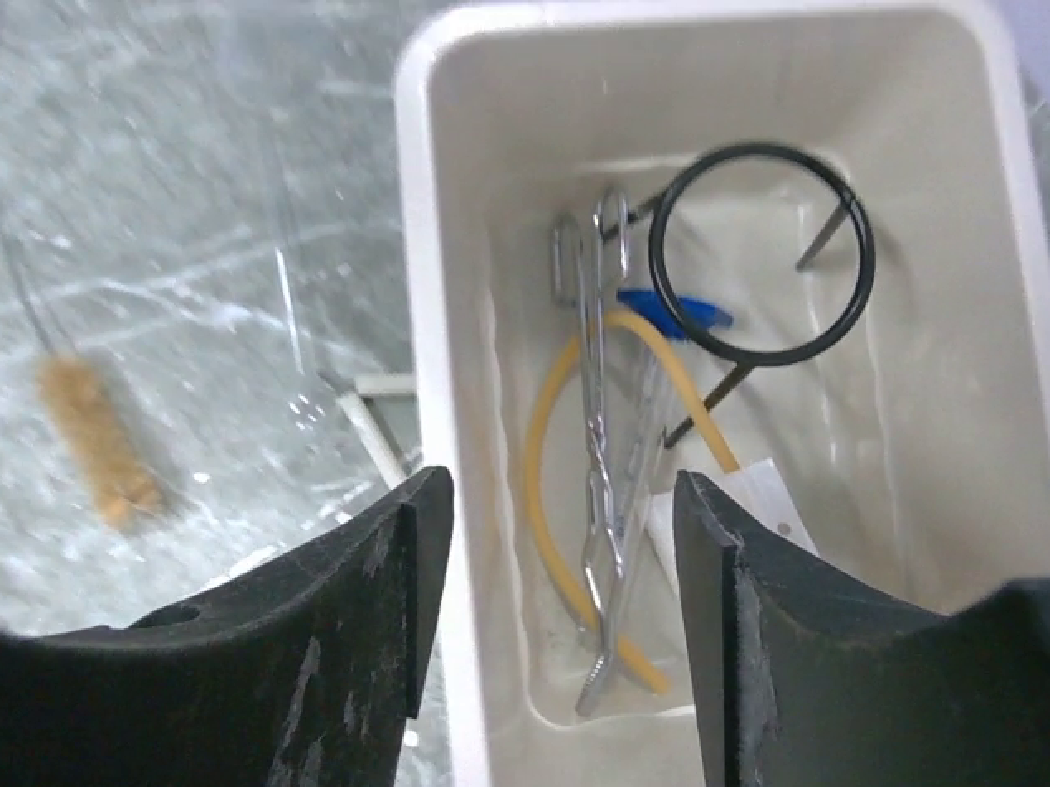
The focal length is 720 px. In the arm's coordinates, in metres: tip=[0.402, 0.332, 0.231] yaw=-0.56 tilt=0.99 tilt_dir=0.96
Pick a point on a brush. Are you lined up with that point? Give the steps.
Brush: at (73, 393)
Where the gripper would land, going straight down: (554, 480)
Error right in the picture: about -0.235 m
Error up in the picture: about 0.043 m
Picture right, in the arm's axes = (cos(yaw), sin(yaw)) = (cos(-0.56), sin(-0.56)) = (0.847, -0.531)
Picture up, in the arm's axes = (-sin(yaw), cos(yaw)) = (0.531, 0.847)
Move = error right * picture right + error up * picture up = -0.235 * (0.847, -0.531) + 0.043 * (0.531, 0.847) = (-0.176, 0.161) m
Target = tip + move = (0.402, 0.332) + (-0.176, 0.161) = (0.226, 0.493) m
Distance to move = sqrt((-0.176)^2 + 0.161^2) = 0.239 m
Lined up (within 0.02 m)? 0.239 >= 0.02, so no
